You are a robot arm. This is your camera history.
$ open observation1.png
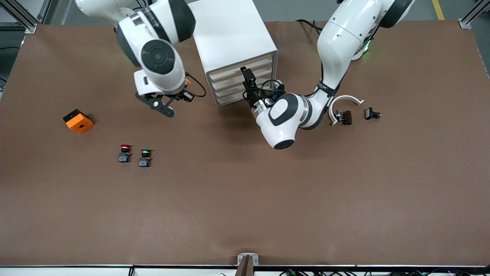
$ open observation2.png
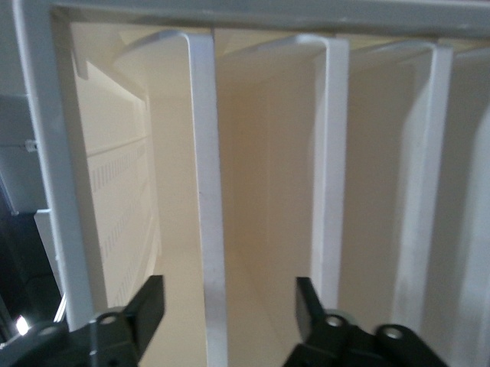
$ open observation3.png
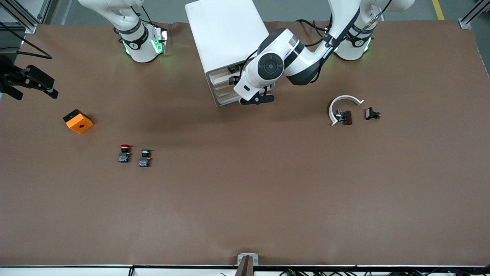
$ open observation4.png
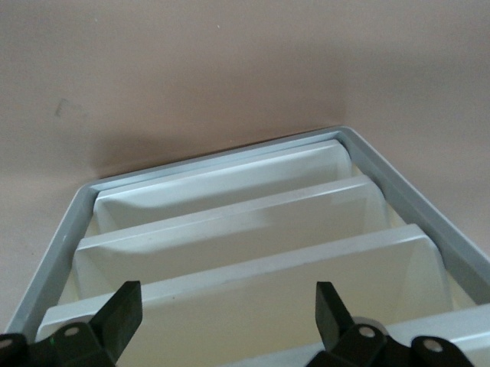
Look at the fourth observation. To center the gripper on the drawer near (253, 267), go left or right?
I'd say right.
